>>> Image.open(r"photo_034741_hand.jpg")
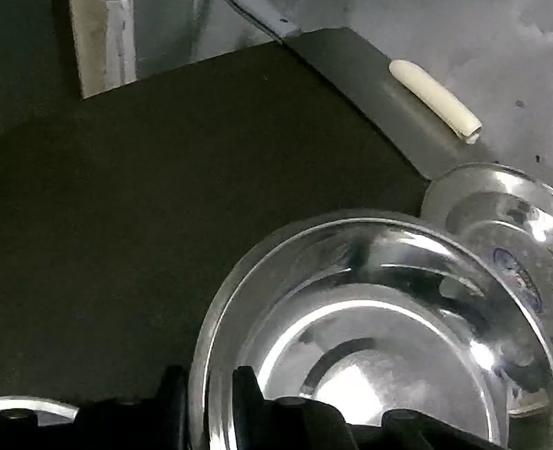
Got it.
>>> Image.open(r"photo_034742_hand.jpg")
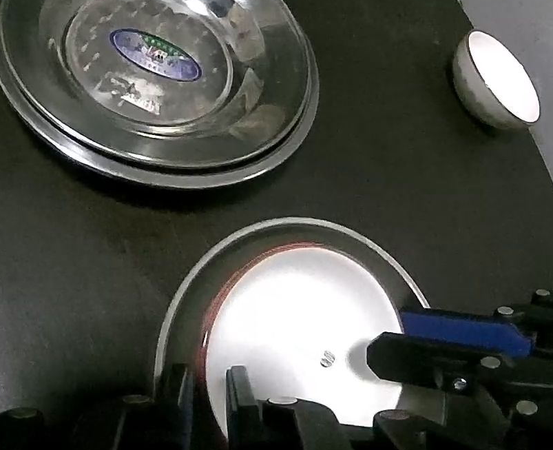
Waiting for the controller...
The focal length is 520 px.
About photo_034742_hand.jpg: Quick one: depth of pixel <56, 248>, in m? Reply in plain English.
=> The depth is 0.202 m.
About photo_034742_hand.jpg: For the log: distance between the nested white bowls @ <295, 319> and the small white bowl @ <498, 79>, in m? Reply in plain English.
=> 0.304 m
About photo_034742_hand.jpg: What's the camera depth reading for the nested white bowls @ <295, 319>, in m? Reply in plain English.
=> 0.187 m from the camera.
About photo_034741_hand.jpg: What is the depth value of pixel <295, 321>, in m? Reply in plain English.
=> Close to 0.194 m.
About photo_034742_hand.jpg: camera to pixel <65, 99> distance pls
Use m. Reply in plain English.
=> 0.204 m.
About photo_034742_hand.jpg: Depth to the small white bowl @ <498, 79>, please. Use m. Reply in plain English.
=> Approximately 0.382 m.
